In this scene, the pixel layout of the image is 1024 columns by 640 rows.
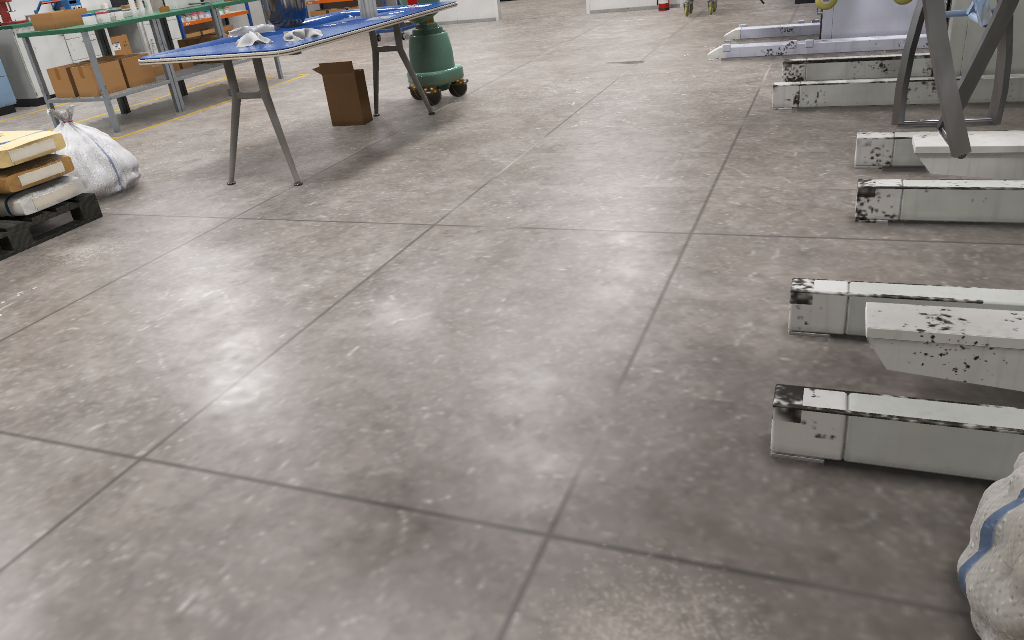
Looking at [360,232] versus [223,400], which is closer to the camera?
[223,400]

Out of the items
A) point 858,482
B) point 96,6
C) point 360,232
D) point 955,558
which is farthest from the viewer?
point 96,6

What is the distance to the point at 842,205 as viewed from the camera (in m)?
3.283

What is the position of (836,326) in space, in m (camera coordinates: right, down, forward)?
(0.964, 0.019, 2.289)

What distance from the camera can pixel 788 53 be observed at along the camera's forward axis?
6505 mm

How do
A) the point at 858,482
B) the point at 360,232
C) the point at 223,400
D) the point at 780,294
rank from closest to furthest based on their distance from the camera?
the point at 858,482 < the point at 223,400 < the point at 780,294 < the point at 360,232

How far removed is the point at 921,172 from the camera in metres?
3.551

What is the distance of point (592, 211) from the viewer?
3552mm

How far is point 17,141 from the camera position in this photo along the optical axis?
390.1cm

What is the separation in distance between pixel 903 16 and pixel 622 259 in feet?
15.587

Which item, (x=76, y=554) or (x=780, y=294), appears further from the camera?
(x=780, y=294)

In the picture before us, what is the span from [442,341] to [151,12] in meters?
6.154

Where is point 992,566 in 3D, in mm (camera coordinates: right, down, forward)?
(795, 408, 1275)

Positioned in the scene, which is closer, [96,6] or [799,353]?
[799,353]

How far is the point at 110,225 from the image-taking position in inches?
164.42

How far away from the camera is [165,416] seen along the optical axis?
2315 millimetres

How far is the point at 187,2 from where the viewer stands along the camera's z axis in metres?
7.554

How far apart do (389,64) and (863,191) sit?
6.756 m

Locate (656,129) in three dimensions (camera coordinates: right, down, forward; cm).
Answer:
(89.7, -118.3, 478.5)

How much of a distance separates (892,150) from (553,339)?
2.163 metres

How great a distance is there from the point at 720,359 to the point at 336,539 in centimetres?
120.1

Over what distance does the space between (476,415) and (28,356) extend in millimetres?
1786

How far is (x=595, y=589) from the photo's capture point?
153.8cm
